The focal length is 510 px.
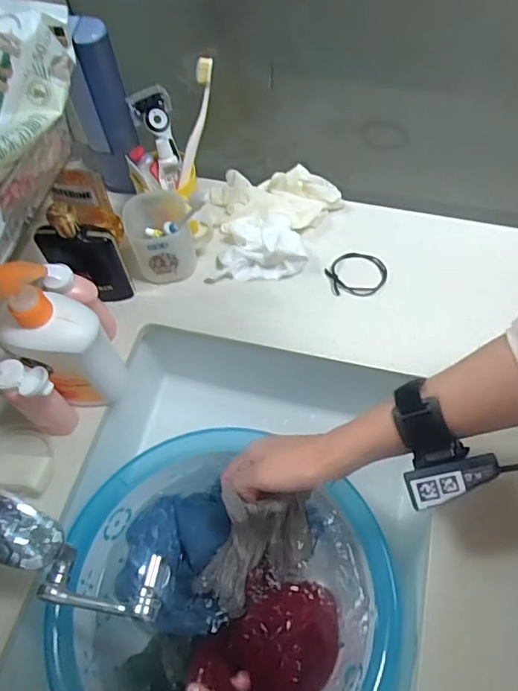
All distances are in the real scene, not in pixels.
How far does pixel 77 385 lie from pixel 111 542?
17.4cm

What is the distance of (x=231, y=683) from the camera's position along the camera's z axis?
1.277 feet

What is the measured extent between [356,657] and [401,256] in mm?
430

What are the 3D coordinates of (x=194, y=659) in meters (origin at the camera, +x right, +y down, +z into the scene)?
(-0.060, 0.294, 0.481)

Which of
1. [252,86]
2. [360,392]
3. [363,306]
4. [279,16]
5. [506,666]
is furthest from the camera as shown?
[279,16]

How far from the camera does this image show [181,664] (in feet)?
1.581

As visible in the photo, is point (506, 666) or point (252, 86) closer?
point (506, 666)

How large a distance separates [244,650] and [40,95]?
1.677 ft

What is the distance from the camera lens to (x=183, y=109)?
0.670 m

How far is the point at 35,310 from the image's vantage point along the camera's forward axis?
1.406 feet

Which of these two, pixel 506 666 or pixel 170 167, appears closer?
pixel 506 666

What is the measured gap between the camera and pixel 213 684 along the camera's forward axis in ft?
1.297

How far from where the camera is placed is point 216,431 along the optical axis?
55.1cm

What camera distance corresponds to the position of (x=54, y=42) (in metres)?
0.389

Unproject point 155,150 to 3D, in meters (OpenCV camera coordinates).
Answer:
(-0.122, -0.230, 0.606)

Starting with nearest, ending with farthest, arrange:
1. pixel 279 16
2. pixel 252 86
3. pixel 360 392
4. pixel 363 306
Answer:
pixel 363 306, pixel 360 392, pixel 252 86, pixel 279 16

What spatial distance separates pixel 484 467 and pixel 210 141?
565mm

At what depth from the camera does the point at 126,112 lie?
59.8cm

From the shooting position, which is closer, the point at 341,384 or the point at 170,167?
the point at 170,167

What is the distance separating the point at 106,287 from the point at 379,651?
1.522ft

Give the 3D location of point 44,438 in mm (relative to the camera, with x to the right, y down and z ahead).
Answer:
(-221, 95, 528)

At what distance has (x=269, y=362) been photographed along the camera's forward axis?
2.235 ft

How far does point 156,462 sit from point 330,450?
0.214 meters
